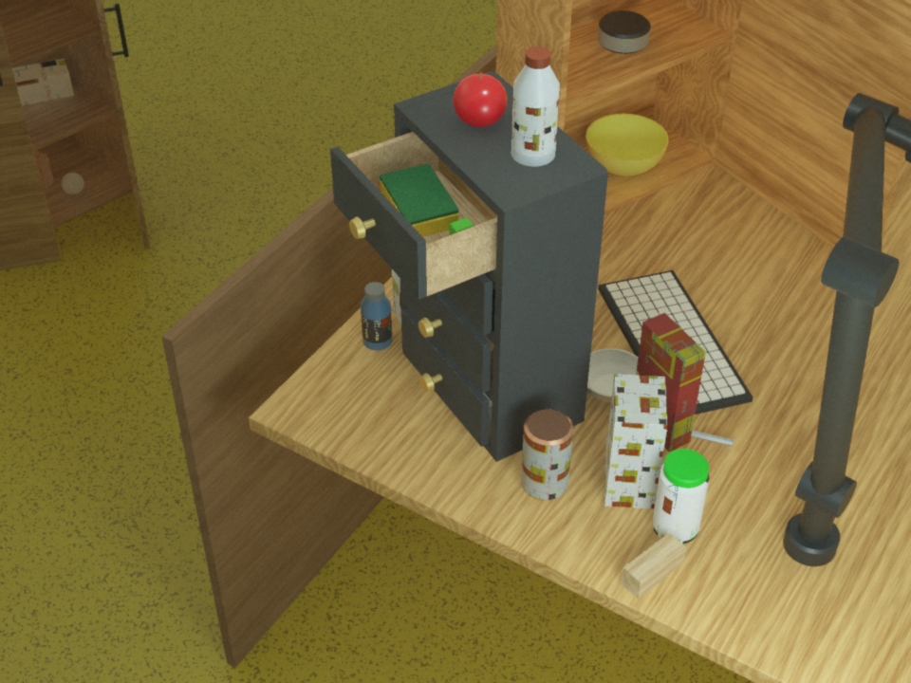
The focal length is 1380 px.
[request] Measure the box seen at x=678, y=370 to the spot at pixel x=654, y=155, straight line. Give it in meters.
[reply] 0.69m.
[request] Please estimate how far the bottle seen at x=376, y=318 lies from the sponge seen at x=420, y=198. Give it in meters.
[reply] 0.33m.
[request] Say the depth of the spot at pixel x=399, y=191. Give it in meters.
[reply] 1.80m.
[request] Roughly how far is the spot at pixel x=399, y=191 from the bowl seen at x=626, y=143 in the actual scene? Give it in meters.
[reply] 0.79m.
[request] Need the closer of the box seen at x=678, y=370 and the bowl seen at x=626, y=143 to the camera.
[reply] The box.
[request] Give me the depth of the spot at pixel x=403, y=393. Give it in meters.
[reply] 2.06m.
